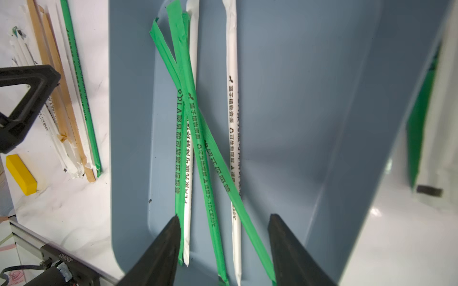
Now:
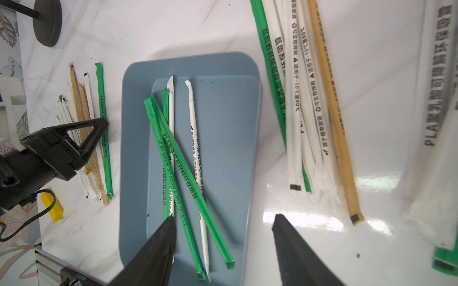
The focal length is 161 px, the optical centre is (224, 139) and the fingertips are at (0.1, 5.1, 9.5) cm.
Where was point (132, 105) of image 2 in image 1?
[126, 40]
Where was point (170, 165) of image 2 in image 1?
[189, 137]
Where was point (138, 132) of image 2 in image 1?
[136, 83]
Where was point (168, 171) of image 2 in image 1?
[184, 146]
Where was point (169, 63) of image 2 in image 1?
out of view
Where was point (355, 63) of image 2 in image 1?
out of view
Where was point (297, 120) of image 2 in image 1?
out of view
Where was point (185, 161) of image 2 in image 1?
[212, 137]
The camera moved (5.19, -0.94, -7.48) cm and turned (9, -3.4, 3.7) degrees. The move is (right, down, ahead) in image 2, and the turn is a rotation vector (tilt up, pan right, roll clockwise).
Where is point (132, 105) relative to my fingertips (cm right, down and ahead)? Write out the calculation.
In image 1: (126, 40)
Lens distortion: small
With the camera's turn undone = (126, 40) rotated by (-9, 3.4, -3.7) degrees = (140, 80)
Shift in y = 80 - 105 = -25 px
Pixels from centre = 80 - 139 = -59 px
Depth = (focal length × move down - pixels from centre × move ahead) / shift = (161 × (-0.94) - (-59) × (-7.48)) / (-25) = (-151.34 - 441.32) / (-25) = -592.66 / (-25) = 23.7 cm
Right of the camera ≈ -13.6 cm
Down from the camera ≈ -4.7 cm
Offset = (right, down, depth) - fingertips = (-13.6, -4.7, 23.7) - (0.1, 5.1, 9.5) = (-13.7, -9.8, 14.2) cm
Is that point where the fingertips would close? no
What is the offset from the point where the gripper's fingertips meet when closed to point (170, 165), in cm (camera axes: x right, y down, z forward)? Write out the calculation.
In image 1: (189, 137)
Lens distortion: small
With the camera's turn undone = (189, 137) rotated by (-9, 3.4, -3.7) degrees = (199, 164)
Shift in x = 199 - 170 = 29 px
Pixels from centre = 199 - 224 = -25 px
Depth = (focal length × move right - pixels from centre × move ahead) / shift = (161 × 5.19 - (-25) × (-7.48)) / 29 = (835.59 - 187) / 29 = 648.59 / 29 = 22.4 cm
Right of the camera ≈ -7.6 cm
Down from the camera ≈ 3.3 cm
Offset = (right, down, depth) - fingertips = (-7.6, 3.3, 22.4) - (0.1, 5.1, 9.5) = (-7.7, -1.8, 12.9) cm
Is that point where the fingertips would close? no
